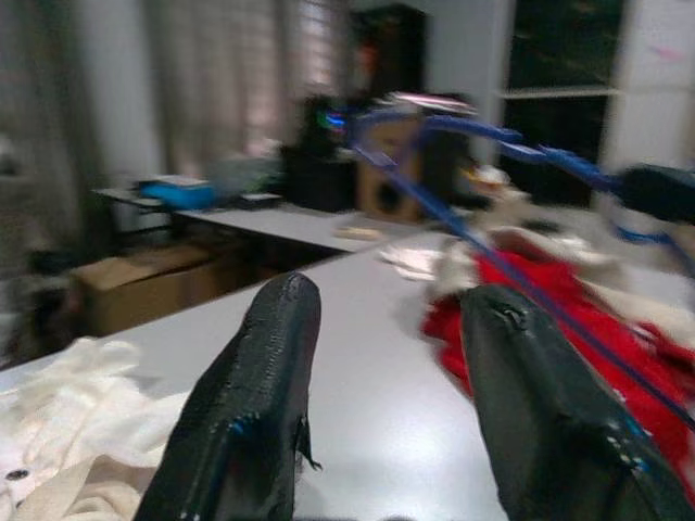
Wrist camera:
Quick one: depth of point [80, 470] in mm? Format: JSON -> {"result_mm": 280}
Length of the straight line joining point [8, 465] and point [522, 245] in mm? Format: JSON -> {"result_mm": 647}
What depth does the camera see point [294, 376] at in mm? Format: JSON -> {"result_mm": 68}
What's the distance between point [294, 376] and point [123, 467] in mm? Format: JSON -> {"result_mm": 287}
How far does point [123, 467] lie from the point of view of this shot in mm? Format: JSON -> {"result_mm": 288}
